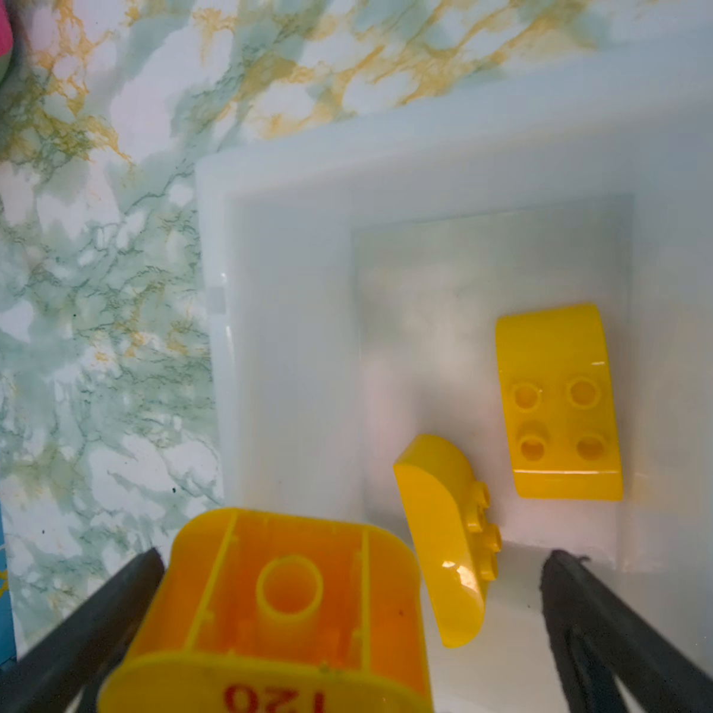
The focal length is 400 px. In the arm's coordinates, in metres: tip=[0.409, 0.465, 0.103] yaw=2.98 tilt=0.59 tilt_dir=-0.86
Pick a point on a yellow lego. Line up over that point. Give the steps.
Yellow lego: at (556, 384)
Where the gripper would land: (410, 485)
Gap right in the image ≈ 0.044 m
Gap up in the image ≈ 0.036 m
Image right, in the arm's axes = (cos(yaw), sin(yaw)) = (cos(2.98), sin(2.98)) = (-0.987, 0.161)
Image up, in the arm's axes = (-sin(yaw), cos(yaw)) = (-0.161, -0.987)
Move = gap right × image right + gap up × image up = 0.044 × (-0.987, 0.161) + 0.036 × (-0.161, -0.987) = (-0.049, -0.028) m
Target = tip + move = (0.409, 0.465) + (-0.049, -0.028) = (0.360, 0.437) m
Distance to move = √((-0.049)² + (-0.028)²) = 0.056 m
Already lined up (within 0.02 m)? 0.056 ≥ 0.02, so no
